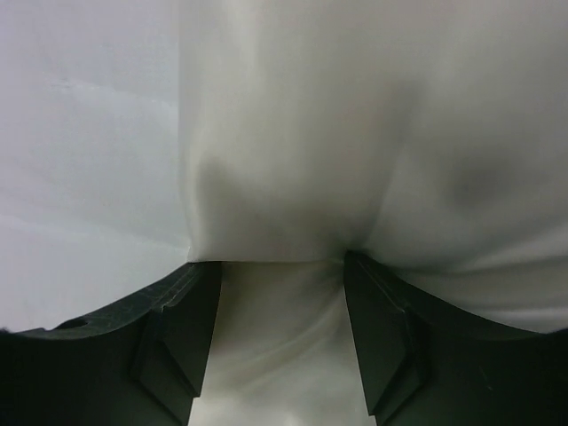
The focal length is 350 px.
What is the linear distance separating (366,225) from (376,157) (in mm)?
27

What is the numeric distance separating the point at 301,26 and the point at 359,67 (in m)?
0.02

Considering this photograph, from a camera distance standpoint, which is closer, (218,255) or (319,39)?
(319,39)

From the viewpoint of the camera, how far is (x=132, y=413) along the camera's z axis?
0.234 feet

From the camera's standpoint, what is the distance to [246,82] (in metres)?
0.11

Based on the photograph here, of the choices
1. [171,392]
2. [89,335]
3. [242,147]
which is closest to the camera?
[89,335]

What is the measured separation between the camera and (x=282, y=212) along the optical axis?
0.13m

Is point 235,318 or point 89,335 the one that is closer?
point 89,335

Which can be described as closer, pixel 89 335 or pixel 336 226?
pixel 89 335

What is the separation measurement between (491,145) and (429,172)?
2.0cm

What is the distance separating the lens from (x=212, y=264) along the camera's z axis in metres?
0.14

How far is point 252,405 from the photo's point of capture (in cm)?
16.7

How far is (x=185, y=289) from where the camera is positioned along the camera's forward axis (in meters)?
0.10

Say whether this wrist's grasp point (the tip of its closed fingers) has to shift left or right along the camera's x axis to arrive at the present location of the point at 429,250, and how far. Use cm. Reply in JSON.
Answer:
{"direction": "right", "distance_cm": 5.6}

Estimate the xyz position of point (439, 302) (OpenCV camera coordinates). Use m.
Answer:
(0.040, 0.023, 0.089)

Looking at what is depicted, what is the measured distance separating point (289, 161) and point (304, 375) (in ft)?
0.32

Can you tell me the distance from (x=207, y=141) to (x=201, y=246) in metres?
0.04

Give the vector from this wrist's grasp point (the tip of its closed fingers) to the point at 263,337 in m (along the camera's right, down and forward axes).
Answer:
(-0.005, 0.036, 0.003)

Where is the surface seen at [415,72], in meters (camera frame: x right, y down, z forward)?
(0.041, -0.043, 0.106)

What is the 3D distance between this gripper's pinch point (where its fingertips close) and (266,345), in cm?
4.0

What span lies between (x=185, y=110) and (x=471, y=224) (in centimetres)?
10.8

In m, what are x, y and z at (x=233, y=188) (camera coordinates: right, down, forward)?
(-0.018, -0.009, 0.130)

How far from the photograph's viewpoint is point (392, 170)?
121mm

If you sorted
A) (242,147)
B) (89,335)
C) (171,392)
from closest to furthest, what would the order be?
(89,335)
(171,392)
(242,147)

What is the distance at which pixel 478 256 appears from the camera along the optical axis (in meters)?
0.12

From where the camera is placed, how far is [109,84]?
13.2cm

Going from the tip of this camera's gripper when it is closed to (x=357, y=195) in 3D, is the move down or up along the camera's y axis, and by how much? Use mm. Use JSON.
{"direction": "up", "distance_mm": 24}
